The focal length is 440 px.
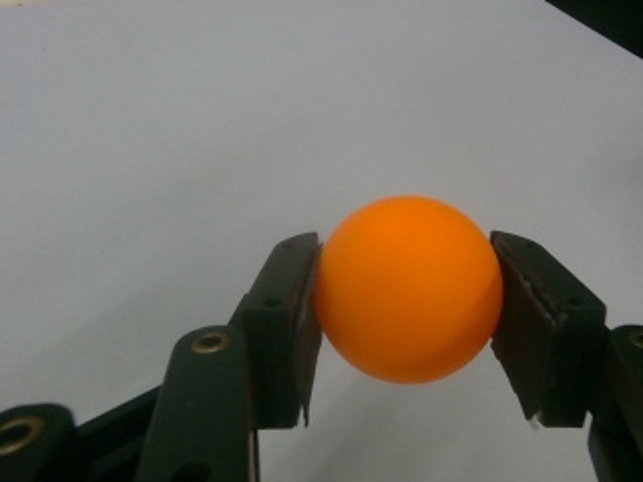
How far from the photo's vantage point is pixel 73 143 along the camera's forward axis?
0.694 feet

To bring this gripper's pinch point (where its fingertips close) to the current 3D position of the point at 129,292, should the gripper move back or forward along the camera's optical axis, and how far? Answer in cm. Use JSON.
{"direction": "forward", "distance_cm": 6.2}

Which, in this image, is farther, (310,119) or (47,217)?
(310,119)

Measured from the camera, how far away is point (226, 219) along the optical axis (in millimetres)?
200

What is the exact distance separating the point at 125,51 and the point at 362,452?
9.67 inches

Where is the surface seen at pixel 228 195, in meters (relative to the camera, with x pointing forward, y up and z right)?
(0.208, 0.021, -0.043)

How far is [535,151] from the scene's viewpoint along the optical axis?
26.6 cm

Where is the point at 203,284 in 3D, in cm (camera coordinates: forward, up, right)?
(18.0, -1.7, -4.7)

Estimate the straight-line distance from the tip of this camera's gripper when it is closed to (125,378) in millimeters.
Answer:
106

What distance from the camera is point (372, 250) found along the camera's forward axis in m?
0.070

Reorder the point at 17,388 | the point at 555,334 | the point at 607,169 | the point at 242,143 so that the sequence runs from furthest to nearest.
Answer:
the point at 607,169, the point at 242,143, the point at 17,388, the point at 555,334

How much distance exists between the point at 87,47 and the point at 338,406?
0.236 metres

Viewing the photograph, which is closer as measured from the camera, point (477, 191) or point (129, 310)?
point (129, 310)

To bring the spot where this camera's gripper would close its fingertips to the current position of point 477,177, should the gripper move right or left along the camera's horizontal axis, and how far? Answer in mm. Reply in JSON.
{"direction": "right", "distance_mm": 69}

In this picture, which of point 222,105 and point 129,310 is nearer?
point 129,310

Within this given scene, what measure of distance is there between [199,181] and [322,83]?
0.109m

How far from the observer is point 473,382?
0.171m

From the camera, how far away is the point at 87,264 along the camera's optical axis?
178 mm

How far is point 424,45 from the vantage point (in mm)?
318

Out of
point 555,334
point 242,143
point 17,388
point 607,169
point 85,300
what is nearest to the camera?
point 555,334

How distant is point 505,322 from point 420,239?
28mm

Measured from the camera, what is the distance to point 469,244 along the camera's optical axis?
72 mm

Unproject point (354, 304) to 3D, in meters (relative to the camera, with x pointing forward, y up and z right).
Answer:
(0.072, -0.011, 0.006)

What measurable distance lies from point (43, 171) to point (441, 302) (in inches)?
7.73

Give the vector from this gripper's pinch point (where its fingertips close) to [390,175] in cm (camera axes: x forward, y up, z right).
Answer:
(12.1, 4.2, 1.7)

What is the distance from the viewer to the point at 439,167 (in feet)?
0.797

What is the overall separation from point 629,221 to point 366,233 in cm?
24.6
